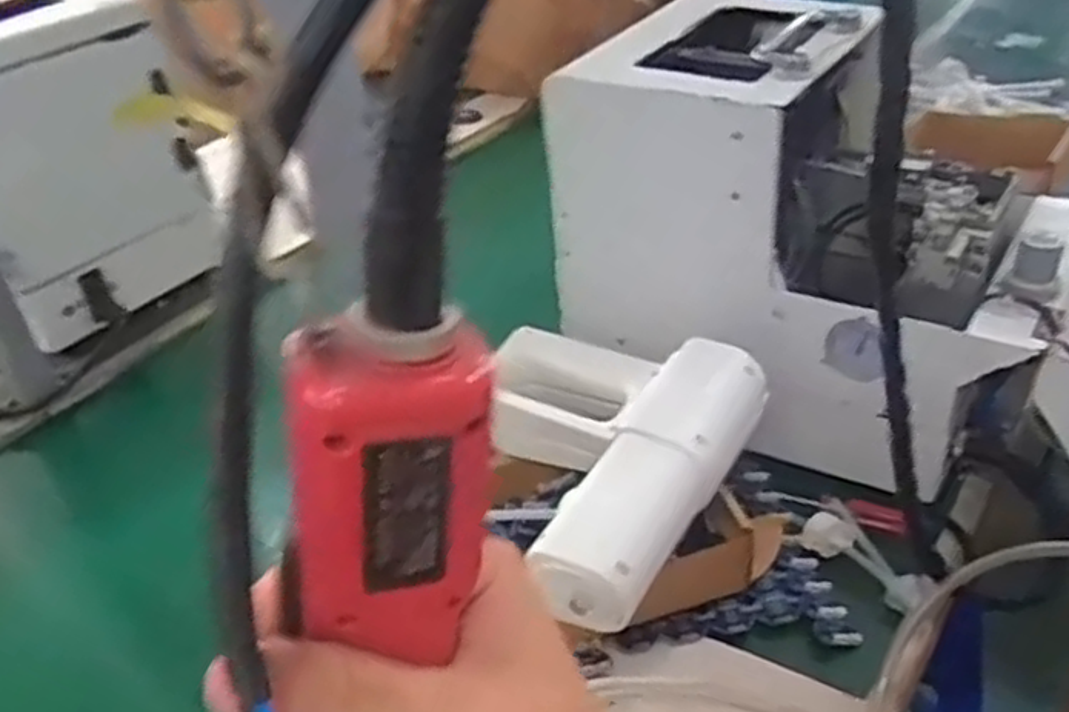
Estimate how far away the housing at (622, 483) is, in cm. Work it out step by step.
Edges: (600, 346), (600, 634)
Physical size ≈ 17.9 cm
Size in the image = 634 - 346 = 288 px
Focal length ≈ 1020 px
Depth = focal length * physical size / size in the image = 1020 * 17.9 / 288 = 63.4 cm
